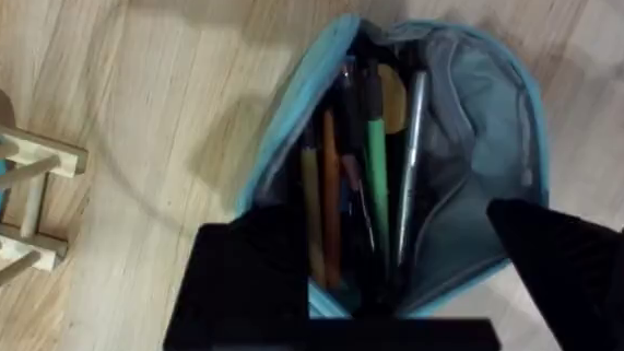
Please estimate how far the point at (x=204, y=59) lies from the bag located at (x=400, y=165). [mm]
140 millimeters
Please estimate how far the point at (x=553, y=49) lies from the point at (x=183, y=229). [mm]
277 millimeters
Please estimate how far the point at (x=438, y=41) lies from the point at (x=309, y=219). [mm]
125 millimeters
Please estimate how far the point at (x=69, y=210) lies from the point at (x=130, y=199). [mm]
43 millimeters
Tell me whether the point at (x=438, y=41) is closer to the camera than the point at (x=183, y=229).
Yes
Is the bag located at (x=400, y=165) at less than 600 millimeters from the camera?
Yes
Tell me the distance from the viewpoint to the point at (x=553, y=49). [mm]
263 millimeters
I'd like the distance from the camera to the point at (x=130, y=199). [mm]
272 millimeters
